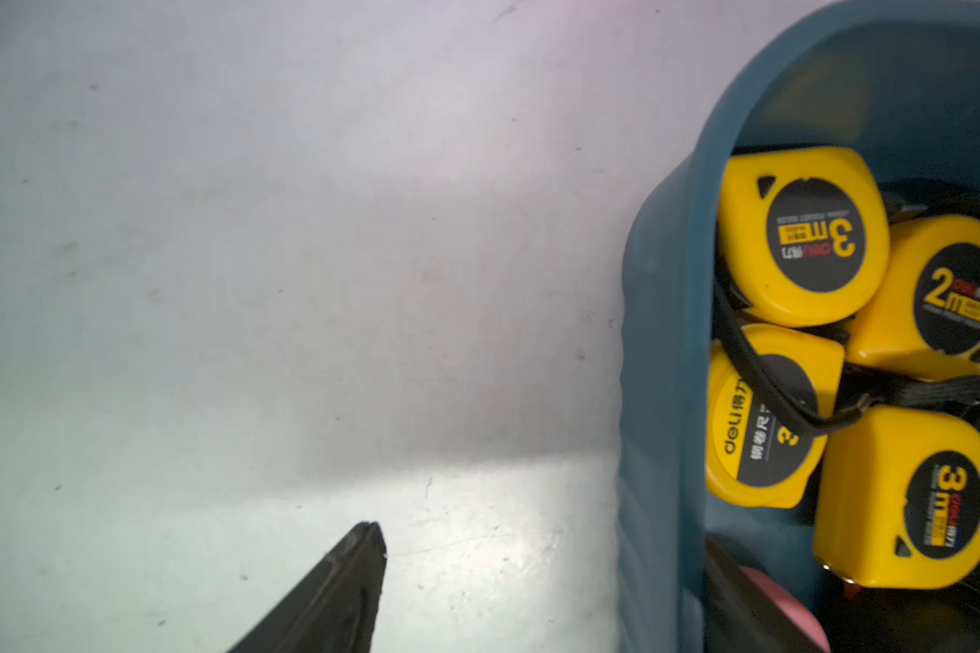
my fingertips and the smaller yellow tape measure @ [906, 518]: how far apart? -> 108mm
